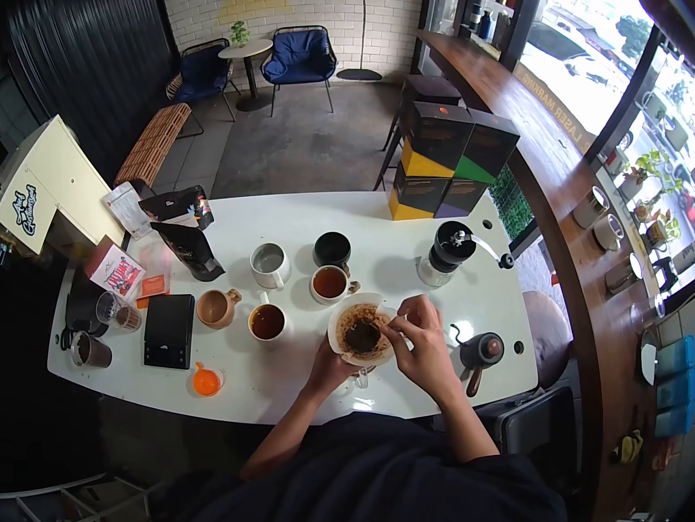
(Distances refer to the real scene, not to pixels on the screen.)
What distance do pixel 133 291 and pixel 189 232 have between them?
0.313 metres

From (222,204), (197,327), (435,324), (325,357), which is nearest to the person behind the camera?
(435,324)

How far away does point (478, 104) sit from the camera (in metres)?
0.878

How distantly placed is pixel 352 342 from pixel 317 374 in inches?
3.64

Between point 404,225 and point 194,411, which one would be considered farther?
point 404,225

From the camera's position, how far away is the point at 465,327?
2.010 ft

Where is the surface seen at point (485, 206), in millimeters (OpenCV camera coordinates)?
(420, -164, 755)

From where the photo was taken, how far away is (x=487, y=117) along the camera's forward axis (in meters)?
0.479

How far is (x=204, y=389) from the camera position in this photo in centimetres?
49.3

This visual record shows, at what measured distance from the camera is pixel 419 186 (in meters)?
0.616

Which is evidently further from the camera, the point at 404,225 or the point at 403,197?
the point at 404,225

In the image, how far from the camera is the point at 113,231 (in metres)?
0.585

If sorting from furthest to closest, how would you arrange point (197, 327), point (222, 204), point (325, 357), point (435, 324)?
point (222, 204) > point (197, 327) > point (325, 357) > point (435, 324)

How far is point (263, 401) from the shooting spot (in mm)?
505

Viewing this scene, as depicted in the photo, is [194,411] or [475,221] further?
[475,221]

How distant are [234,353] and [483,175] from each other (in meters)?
0.715

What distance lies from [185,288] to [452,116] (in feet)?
2.411

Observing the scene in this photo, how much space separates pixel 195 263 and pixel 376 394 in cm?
48.9

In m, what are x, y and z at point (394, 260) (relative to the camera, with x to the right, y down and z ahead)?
(0.114, 0.000, 0.665)

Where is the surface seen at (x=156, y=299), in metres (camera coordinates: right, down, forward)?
(-0.479, 0.097, 0.573)

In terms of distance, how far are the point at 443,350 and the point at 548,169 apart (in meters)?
0.729

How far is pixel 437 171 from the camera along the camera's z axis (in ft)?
1.903

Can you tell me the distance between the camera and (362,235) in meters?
0.710
